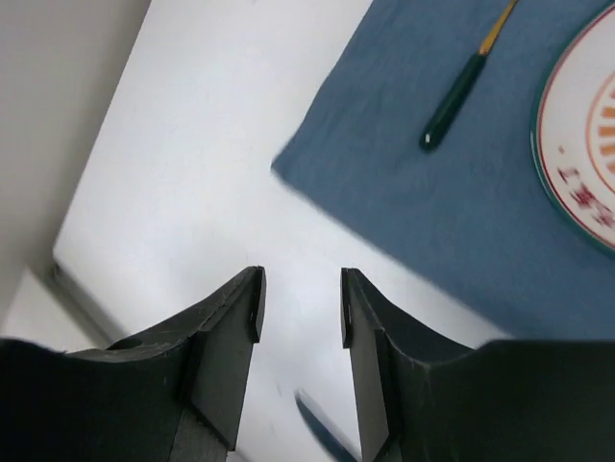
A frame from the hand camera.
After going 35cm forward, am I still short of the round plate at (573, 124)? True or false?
false
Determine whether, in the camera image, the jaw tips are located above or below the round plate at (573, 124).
The jaw tips appear below the round plate at (573, 124) in the camera image.
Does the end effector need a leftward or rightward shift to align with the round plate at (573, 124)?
Looks like right.
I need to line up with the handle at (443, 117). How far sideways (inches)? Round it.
Just about 4in to the right.
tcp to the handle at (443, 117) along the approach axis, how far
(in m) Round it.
The handle at (443, 117): 0.18m.
